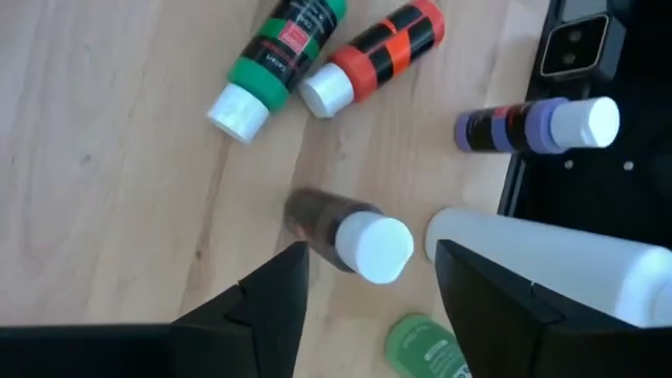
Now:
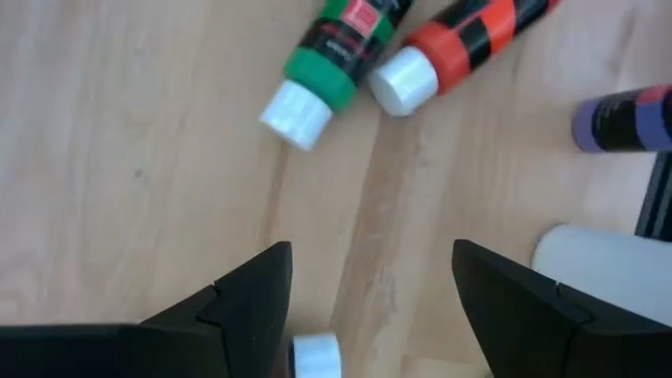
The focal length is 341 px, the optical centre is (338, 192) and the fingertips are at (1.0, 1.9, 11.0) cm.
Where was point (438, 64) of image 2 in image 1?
[353, 79]
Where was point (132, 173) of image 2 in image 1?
[81, 159]
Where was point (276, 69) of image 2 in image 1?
[219, 72]
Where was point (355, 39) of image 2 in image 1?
[289, 54]
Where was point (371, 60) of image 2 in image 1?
[301, 72]
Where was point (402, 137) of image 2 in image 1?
[326, 135]
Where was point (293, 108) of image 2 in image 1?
[236, 107]
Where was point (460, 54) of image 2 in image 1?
[370, 72]
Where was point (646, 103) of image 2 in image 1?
[497, 117]
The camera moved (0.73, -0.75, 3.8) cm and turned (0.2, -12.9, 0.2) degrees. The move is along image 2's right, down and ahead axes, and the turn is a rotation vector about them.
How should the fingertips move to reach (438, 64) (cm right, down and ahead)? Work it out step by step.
Match in image 1: (353, 79)
Lens distortion: small
Without the rotation = (353, 79) rotated by (-0.2, 12.9, -0.2) degrees = (432, 76)
Parallax in y = 76 − 64 = 12 px
Pixels from centre = 76 − 192 = -116 px
Depth = (focal length × move down − pixels from centre × move ahead) ÷ parallax = (341 × (-0.75) − (-116) × 3.8) ÷ 12 = (-255.75 − (-440.8)) ÷ 12 = 185.05 ÷ 12 = 15.4 cm
Right of the camera = (x − centre x) × depth ÷ focal length = (438 − 338) × 15.4 ÷ 341 = 4.5 cm
Down from the camera = (y − centre y) × depth ÷ focal length = (64 − 192) × 15.4 ÷ 341 = -5.8 cm
From the fingertips = (right, down, depth) − fingertips = (4.5, -5.8, 15.4) − (1.0, 1.9, 11.0) = (3.5, -7.7, 4.4) cm
Is that point where the fingertips would close? no
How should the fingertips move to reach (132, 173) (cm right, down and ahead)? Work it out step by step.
Match in image 1: (81, 159)
Lens distortion: small
Without the rotation = (81, 159) rotated by (-0.2, 12.9, -0.2) degrees = (185, 165)
Parallax in x = 185 − 132 = 53 px
Pixels from centre = 185 − 338 = -153 px
Depth = (focal length × move right − pixels from centre × move ahead) ÷ parallax = (341 × 0.73 − (-153) × 3.8) ÷ 53 = (248.93 − (-581.4)) ÷ 53 = 830.33 ÷ 53 = 15.7 cm
Right of the camera = (x − centre x) × depth ÷ focal length = (132 − 338) × 15.7 ÷ 341 = -9.5 cm
Down from the camera = (y − centre y) × depth ÷ focal length = (173 − 192) × 15.7 ÷ 341 = -0.9 cm
From the fingertips = (right, down, depth) − fingertips = (-9.5, -0.9, 15.7) − (1.0, 1.9, 11.0) = (-10.5, -2.8, 4.7) cm
Is that point where the fingertips would close? no
